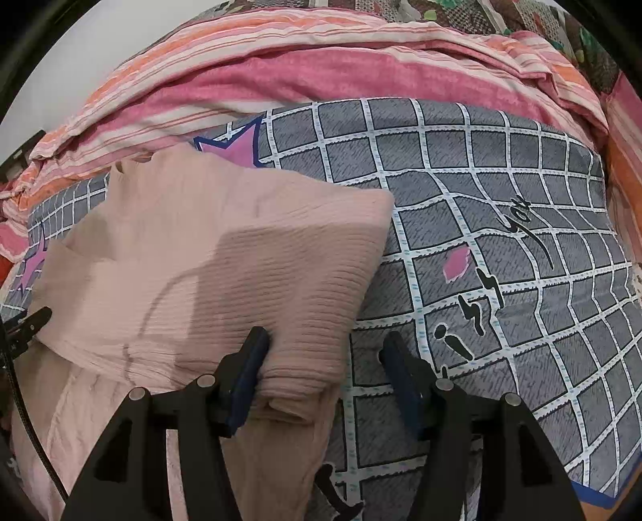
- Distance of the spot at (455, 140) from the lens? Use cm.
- 16.7 cm
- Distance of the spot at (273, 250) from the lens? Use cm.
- 13.6 cm
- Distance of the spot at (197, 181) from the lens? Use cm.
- 18.1 cm
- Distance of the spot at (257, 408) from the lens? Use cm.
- 8.5 cm
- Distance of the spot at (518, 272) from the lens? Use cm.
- 11.6 cm
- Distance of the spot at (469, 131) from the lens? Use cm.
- 16.0 cm
